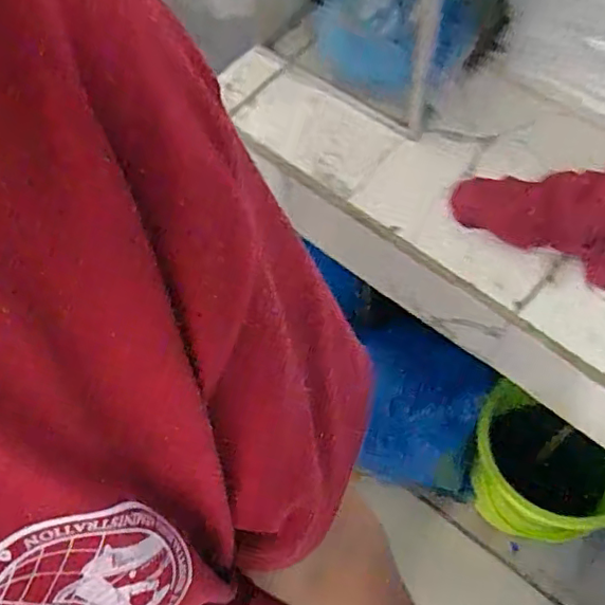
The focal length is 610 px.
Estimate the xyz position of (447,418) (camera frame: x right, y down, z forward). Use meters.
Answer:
(0.263, 0.219, 1.085)

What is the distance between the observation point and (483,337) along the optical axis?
2.181 ft

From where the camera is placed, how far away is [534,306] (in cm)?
61.9

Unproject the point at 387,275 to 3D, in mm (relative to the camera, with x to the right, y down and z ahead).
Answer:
(96, -20, 719)

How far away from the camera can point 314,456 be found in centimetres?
23.3

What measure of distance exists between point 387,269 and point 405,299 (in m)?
0.04

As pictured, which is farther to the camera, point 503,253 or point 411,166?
point 411,166

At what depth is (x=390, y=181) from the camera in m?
0.72

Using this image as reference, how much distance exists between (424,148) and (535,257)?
18.1 cm

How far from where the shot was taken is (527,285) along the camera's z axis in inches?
24.87

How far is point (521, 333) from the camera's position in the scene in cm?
61.8

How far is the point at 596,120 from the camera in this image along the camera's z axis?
713 mm

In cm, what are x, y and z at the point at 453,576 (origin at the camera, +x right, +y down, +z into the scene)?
(32.4, 59.4, 120.8)

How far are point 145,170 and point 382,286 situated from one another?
0.62 m

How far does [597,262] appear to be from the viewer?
0.63 m

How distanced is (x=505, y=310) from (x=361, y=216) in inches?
7.21

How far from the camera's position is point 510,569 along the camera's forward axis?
1194 millimetres

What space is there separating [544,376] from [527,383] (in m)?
0.03
